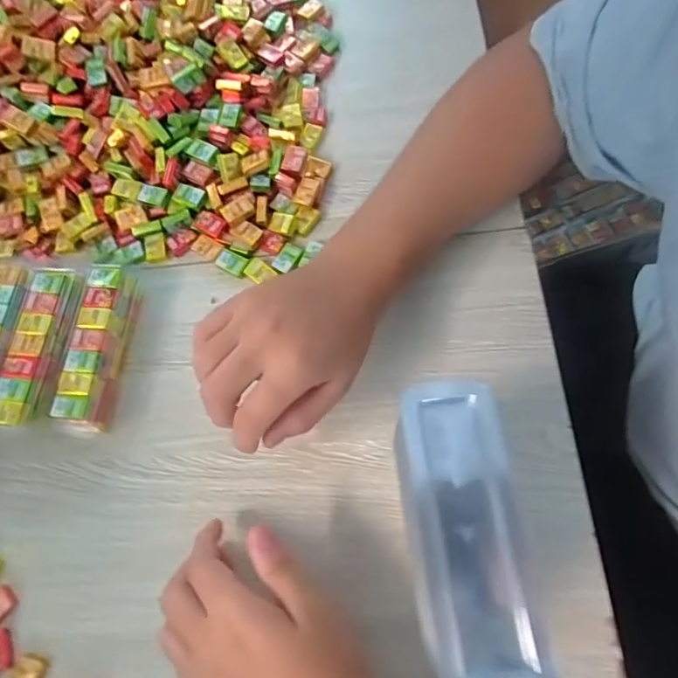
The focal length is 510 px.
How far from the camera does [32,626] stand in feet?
1.164

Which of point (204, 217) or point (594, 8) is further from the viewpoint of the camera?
point (204, 217)

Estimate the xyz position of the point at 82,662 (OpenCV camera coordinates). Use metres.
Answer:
(-0.173, 0.219, 0.344)

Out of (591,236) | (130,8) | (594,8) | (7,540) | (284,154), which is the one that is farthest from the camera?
(591,236)

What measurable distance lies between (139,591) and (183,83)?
1.350 feet

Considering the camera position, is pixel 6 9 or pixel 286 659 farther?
pixel 6 9

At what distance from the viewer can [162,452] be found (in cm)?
38.7

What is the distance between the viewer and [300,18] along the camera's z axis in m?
0.534

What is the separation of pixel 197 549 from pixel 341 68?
45.3 centimetres

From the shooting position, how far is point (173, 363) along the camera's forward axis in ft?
1.351

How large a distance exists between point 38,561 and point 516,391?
0.369 m

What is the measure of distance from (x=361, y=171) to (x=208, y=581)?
34.5cm

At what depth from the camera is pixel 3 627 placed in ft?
1.165

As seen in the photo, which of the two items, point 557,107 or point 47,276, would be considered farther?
point 47,276

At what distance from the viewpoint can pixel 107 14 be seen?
0.496 m

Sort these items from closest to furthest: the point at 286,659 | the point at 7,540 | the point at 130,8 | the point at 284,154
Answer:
the point at 286,659, the point at 7,540, the point at 284,154, the point at 130,8

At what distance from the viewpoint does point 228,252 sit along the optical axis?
429 millimetres

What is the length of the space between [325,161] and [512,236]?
0.577 ft

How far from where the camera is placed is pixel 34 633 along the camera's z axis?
1.157ft

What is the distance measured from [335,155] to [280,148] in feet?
0.161

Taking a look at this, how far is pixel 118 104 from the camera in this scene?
1.522ft

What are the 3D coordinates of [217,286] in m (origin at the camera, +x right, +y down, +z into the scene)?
(-0.102, -0.045, 0.429)

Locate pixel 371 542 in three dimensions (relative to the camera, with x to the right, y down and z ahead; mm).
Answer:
(22, 139, 349)
